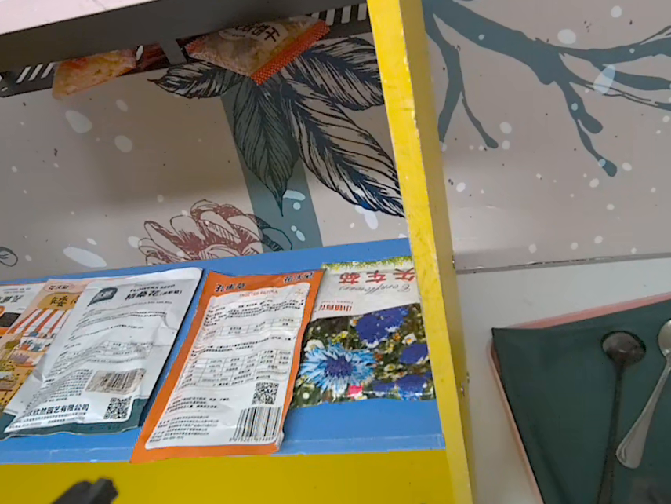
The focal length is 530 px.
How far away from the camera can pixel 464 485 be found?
34.9 centimetres

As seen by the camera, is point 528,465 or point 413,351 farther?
point 528,465

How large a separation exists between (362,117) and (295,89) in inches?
3.45

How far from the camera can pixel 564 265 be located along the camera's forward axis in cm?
67.1

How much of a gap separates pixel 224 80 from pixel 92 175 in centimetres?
23.9

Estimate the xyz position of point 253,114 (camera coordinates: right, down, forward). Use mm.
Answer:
(-100, -163, 655)

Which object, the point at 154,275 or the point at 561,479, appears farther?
the point at 154,275

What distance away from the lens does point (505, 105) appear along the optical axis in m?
0.600

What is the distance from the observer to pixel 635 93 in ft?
1.854

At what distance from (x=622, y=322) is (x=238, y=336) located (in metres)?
0.384

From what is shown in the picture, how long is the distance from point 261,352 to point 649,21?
49.8cm

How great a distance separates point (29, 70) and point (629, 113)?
62.8 cm

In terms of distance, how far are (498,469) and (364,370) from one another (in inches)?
6.86

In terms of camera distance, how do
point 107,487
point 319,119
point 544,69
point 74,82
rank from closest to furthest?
point 107,487 < point 74,82 < point 544,69 < point 319,119

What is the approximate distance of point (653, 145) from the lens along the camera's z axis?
0.590 meters

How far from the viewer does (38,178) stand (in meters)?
0.751

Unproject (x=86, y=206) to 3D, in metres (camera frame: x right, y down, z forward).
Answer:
(-0.349, -0.064, 0.763)

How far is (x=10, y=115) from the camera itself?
70.2 cm

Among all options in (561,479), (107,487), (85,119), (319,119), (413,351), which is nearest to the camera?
(107,487)

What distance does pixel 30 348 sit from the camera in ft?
1.564

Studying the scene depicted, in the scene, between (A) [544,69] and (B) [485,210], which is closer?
(A) [544,69]

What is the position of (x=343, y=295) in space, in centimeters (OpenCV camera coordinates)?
(0.8, 3.1, 43.3)

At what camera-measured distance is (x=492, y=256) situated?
699 mm
